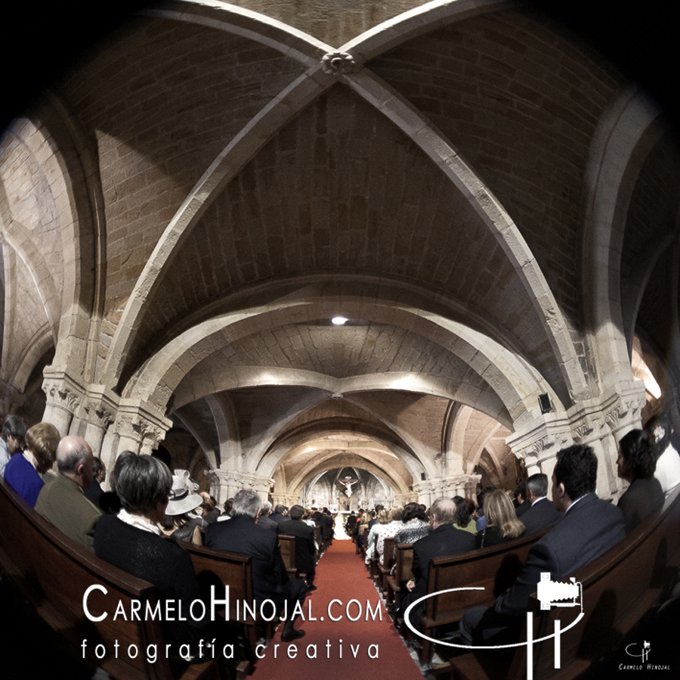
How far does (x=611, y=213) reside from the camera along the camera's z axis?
3.03 metres

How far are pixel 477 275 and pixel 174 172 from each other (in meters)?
3.54

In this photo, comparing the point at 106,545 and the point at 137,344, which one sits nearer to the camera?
the point at 106,545

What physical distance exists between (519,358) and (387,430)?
8.32 m

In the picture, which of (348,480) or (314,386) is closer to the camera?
(314,386)

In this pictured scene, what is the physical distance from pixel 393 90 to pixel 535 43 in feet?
4.22

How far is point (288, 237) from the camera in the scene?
559cm

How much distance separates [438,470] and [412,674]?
994 centimetres

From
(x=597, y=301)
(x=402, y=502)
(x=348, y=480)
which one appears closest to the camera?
(x=597, y=301)

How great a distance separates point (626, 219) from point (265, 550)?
301 centimetres

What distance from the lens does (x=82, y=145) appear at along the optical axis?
366 centimetres

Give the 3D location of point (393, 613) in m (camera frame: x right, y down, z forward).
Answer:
(0.30, 1.55, 2.58)

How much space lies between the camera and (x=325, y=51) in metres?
3.99

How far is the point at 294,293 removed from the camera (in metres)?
6.07

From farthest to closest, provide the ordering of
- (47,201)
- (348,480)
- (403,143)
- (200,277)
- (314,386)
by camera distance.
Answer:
(348,480) > (314,386) > (200,277) > (403,143) > (47,201)

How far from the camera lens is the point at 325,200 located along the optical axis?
206 inches

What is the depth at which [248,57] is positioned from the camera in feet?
13.4

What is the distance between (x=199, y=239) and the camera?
5.24 m

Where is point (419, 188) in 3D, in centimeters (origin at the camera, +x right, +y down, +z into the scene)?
(88, -168, 504)

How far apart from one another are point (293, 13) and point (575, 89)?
2.36 m

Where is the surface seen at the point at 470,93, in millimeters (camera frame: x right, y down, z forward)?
(1207, -2282, 4211)

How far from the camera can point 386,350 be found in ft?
27.5

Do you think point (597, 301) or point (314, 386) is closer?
point (597, 301)
